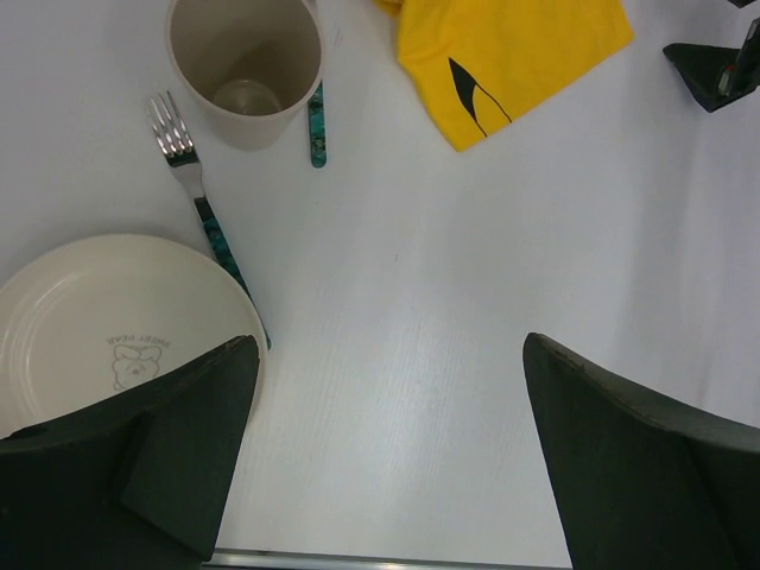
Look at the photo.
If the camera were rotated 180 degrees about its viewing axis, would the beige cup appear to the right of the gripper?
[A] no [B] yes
[B]
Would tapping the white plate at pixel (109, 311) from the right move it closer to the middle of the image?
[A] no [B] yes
[A]
